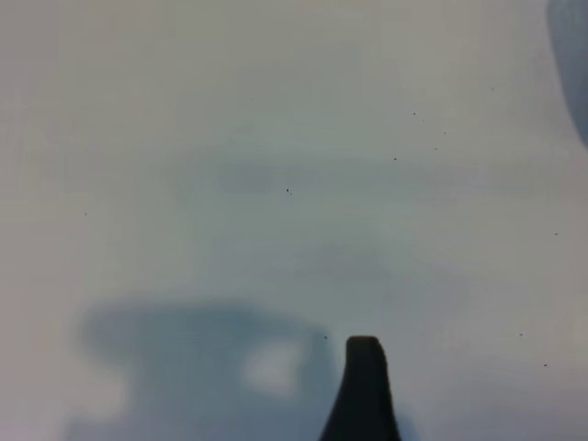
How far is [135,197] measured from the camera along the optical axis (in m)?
0.188

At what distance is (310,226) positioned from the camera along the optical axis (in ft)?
0.615

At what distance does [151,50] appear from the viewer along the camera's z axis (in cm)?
20.1

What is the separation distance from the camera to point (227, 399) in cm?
17.3

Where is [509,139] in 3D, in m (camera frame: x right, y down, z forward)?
(0.087, -0.029, 0.198)

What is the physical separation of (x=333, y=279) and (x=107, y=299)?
0.085 meters

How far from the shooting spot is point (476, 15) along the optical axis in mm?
210

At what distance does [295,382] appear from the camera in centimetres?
17.5

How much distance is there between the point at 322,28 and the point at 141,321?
14.1 cm

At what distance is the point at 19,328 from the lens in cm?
17.5

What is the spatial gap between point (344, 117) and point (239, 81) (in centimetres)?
4.7

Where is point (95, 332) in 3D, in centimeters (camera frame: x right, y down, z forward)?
(-7.5, 4.6, 17.6)

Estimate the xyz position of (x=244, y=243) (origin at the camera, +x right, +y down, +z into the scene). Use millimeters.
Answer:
(-22, 14, 186)

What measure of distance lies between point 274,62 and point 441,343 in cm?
13.2

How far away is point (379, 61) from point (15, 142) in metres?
0.153

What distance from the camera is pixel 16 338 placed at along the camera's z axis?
0.572 feet

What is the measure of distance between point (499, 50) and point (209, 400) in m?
0.185

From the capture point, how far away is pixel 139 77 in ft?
0.652
